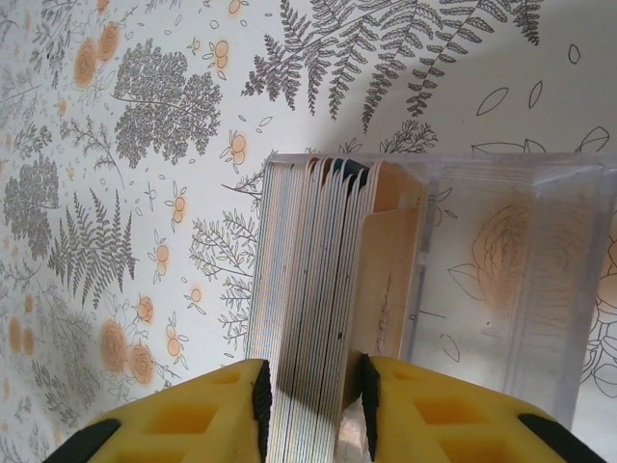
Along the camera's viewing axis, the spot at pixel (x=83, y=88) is 32.3 cm out.
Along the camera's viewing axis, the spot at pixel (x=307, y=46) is 18.2 cm out.
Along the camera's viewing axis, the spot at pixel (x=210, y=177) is 22.2 cm out.
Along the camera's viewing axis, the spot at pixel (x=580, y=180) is 11.9 cm out.
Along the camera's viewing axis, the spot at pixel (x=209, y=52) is 22.5 cm out.
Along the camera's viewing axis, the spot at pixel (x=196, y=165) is 23.0 cm out.
